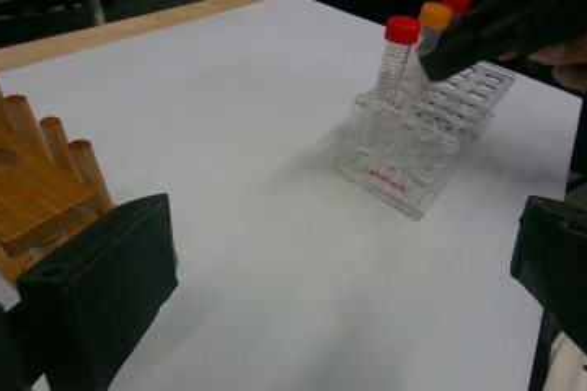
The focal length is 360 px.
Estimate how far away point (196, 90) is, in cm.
36.7
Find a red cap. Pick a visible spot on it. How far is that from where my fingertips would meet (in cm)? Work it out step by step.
Where the fingertips would meet: pixel (339, 219), depth: about 11.4 cm
Red cap: pixel (401, 33), depth: about 21.4 cm
Forward = object depth - fingertip depth = 21.4 - 11.4 = 10.0 cm
Right of the fingertips: about 4.6 cm
Down from the fingertips: about -10.7 cm
Total distance = sqrt(forward^2 + right^2 + down^2) = sqrt(10.0^2 + 4.6^2 + (-10.7)^2) = 15.4 cm
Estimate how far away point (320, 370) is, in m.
0.187
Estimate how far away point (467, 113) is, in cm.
26.9
